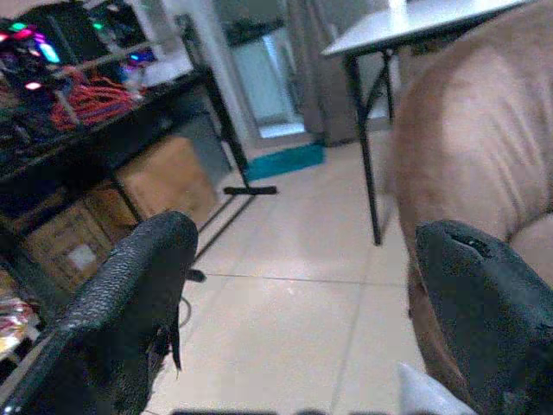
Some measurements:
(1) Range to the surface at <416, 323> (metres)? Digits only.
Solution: 0.654
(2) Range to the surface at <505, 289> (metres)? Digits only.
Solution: 0.066
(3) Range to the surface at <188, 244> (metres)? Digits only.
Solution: 0.093
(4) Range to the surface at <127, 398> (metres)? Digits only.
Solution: 0.066
